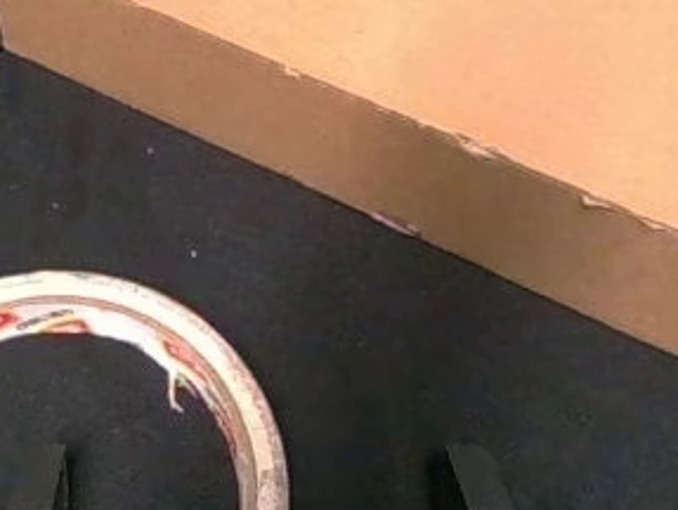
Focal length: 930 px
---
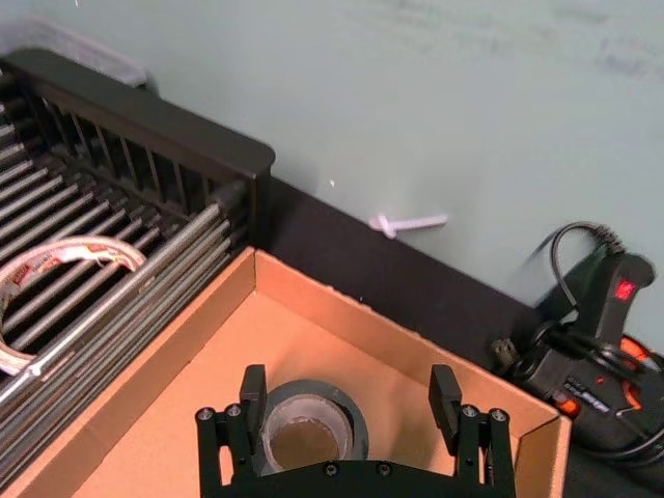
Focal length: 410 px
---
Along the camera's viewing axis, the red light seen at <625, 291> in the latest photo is 9.2 inches out.
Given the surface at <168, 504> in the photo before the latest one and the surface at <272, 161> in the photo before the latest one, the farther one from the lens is the surface at <272, 161> in the photo before the latest one.
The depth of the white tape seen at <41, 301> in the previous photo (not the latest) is 7.7 inches.
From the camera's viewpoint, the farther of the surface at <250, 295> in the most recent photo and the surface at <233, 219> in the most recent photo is the surface at <250, 295> in the most recent photo.
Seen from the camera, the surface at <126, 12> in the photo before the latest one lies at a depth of 8.1 inches.
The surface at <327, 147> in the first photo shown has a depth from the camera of 8.4 inches.
